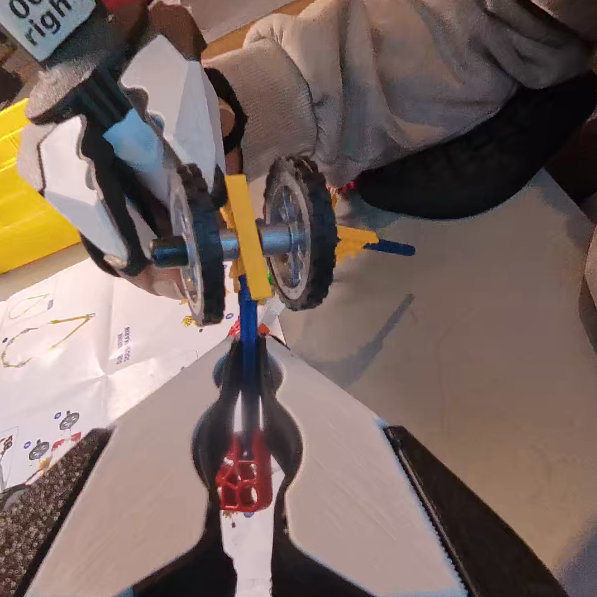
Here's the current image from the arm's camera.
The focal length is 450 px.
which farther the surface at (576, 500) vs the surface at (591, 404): The surface at (591, 404)
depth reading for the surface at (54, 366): 14.6 in
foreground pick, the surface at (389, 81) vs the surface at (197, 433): The surface at (197, 433)
